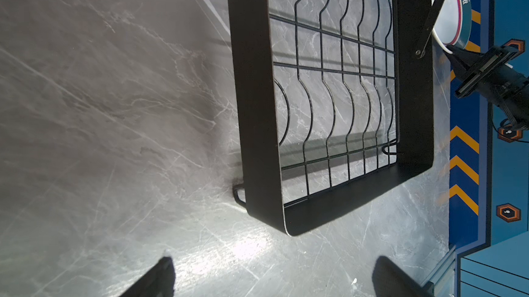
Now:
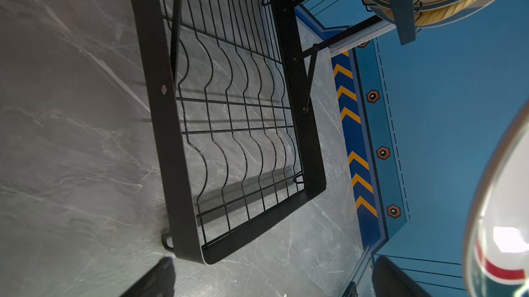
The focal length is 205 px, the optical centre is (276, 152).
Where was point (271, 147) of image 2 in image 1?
[364, 102]
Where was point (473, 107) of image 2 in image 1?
out of view
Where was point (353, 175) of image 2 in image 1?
[453, 157]
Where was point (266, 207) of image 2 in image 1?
[350, 176]
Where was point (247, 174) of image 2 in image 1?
[333, 130]
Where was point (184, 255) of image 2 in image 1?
[256, 213]
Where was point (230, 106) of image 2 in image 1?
[323, 36]
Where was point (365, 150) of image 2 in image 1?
[478, 125]
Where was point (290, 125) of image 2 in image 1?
[391, 76]
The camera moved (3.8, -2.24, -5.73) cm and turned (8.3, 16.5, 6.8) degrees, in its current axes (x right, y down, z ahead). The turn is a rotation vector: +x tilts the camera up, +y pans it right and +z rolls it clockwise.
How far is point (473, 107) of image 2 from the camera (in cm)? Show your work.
In image 1: out of view, so can't triangulate
Depth ≈ 59.8 cm
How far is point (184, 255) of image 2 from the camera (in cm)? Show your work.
In image 1: (256, 213)
Lens distortion: small, but non-square pixels can throw off triangulation
Depth ≈ 19.0 cm
